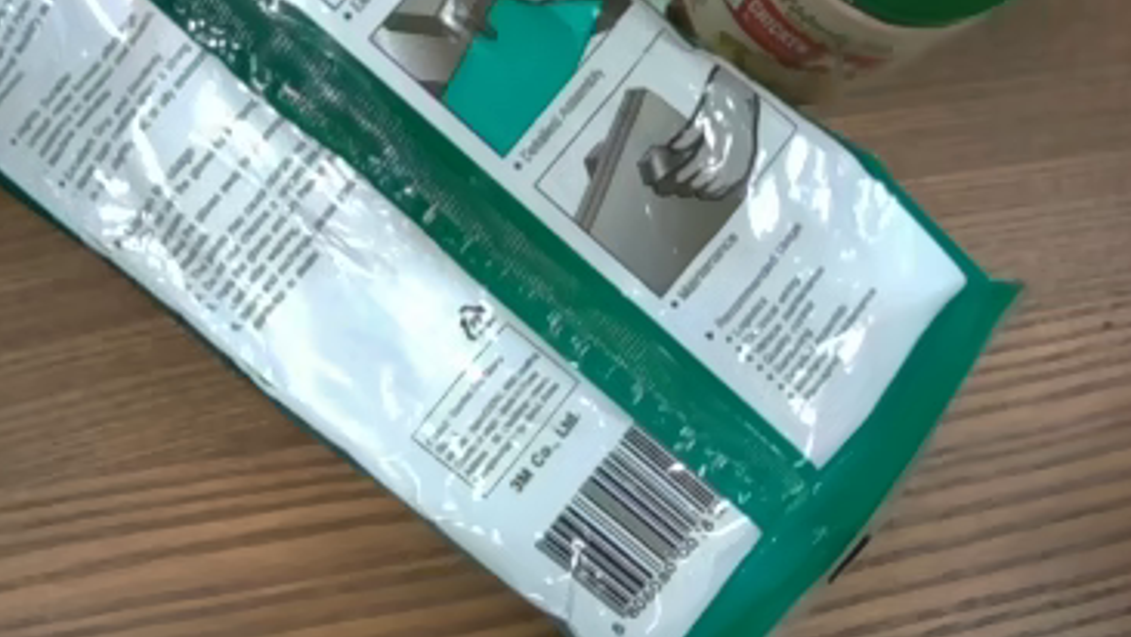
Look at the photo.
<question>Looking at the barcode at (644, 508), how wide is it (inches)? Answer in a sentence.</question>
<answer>The real width of the barcode at (644, 508) is roughly 1.4 inches.</answer>
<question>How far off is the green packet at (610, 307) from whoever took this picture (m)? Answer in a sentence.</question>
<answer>In this image, the depth of the green packet at (610, 307) is roughly 0.224 meters.</answer>
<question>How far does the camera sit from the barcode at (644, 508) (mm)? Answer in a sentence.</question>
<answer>The camera is separated from the barcode at (644, 508) by 230 millimeters.</answer>
